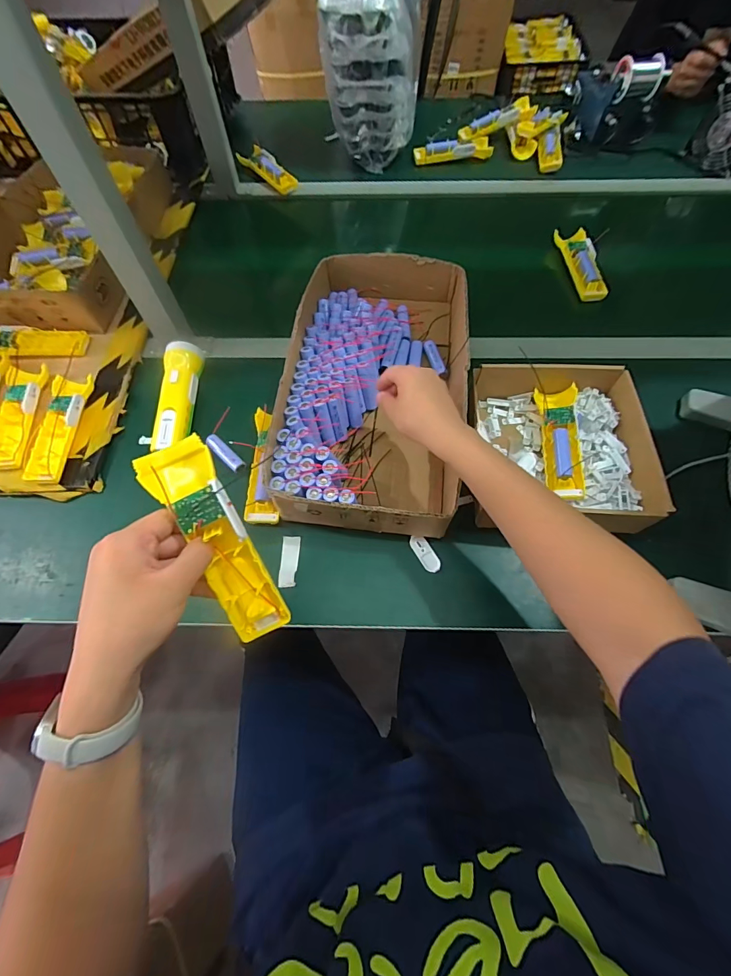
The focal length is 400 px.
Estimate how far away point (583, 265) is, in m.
0.683
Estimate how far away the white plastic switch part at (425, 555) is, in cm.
49.2
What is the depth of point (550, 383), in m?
0.483
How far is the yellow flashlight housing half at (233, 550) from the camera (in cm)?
31.4
